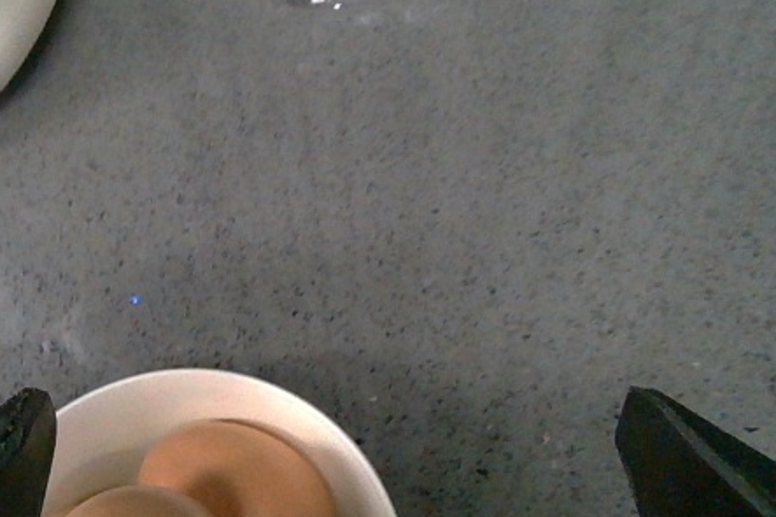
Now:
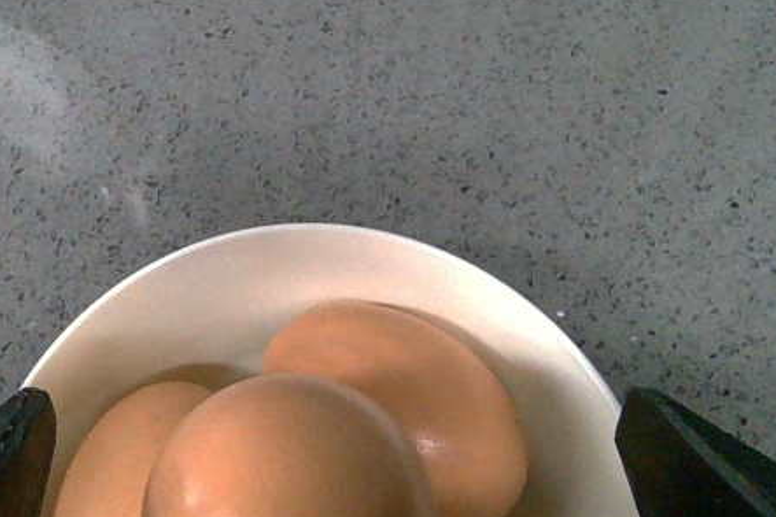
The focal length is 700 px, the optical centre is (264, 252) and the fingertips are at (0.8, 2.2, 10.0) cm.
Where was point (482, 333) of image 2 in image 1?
[297, 433]
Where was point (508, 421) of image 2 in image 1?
[314, 495]
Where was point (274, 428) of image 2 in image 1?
out of view
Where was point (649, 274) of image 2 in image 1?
[434, 356]
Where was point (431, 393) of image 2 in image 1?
[253, 484]
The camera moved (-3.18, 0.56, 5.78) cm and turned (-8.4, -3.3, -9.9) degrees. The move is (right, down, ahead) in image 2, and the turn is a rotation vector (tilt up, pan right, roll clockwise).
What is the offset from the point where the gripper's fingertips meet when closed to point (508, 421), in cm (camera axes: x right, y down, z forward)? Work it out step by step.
In image 1: (314, 495)
Lens distortion: small
Without the rotation = (314, 495) rotated by (8.4, 3.3, 9.9) degrees = (319, 394)
Disparity in x = 319 - 508 = -189 px
Pixels from centre = 319 - 264 = 55 px
Depth = (focal length · move right - pixels from centre · move ahead) / disparity = (700 · (-3.18) - 55 · 5.78) / (-189) = (-2226 - 317.9) / (-189) = -2543.9 / (-189) = 13.5 cm
Right of the camera = (x - centre x) · depth / focal length = (508 - 264) · 13.5 / 700 = 4.7 cm
Down from the camera = (y - centre y) · depth / focal length = (421 - 252) · 13.5 / 700 = 3.3 cm
From the fingertips = (right, down, depth) - fingertips = (4.7, 3.3, 13.5) - (0.8, 2.2, 10.0) = (3.9, 1.1, 3.5) cm
Between the fingers? no
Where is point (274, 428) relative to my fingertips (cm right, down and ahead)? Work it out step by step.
In image 1: out of view, so can't triangulate
Estimated depth ≈ 8.4 cm
Right of the camera = (x - centre x) · depth / focal length = (274 - 264) · 8.4 / 700 = 0.1 cm
Down from the camera = (y - centre y) · depth / focal length = (428 - 252) · 8.4 / 700 = 2.1 cm
From the fingertips = (right, down, depth) - fingertips = (0.1, 2.1, 8.4) - (0.8, 2.2, 10.0) = (-0.7, -0.1, -1.6) cm
Between the fingers? yes
